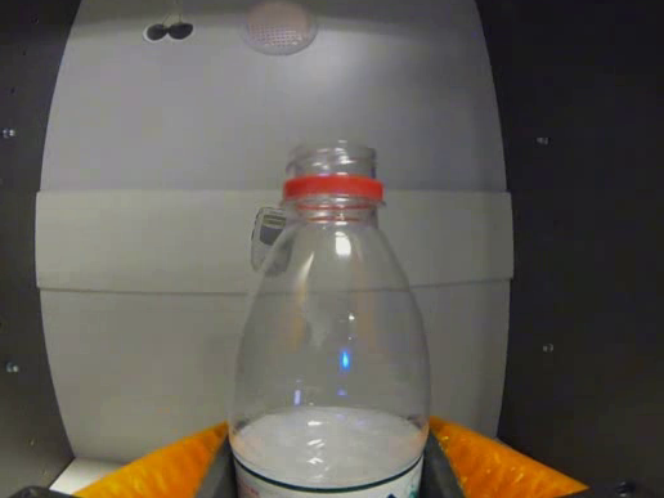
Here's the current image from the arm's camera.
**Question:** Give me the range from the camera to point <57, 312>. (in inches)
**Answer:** 9.8in

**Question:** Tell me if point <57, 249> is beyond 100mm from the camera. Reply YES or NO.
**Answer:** YES

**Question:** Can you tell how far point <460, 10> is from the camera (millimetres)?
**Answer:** 294mm

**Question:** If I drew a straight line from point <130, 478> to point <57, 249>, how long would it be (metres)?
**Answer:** 0.218m

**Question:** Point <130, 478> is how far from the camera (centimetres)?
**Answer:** 9.2cm

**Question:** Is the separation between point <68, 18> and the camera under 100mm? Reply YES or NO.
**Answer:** NO

